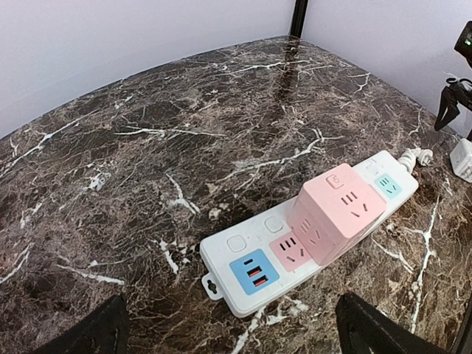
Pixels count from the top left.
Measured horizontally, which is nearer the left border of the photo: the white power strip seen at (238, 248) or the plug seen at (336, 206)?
The white power strip.

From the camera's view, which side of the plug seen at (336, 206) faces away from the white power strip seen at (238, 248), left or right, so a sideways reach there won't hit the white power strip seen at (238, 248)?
Right.

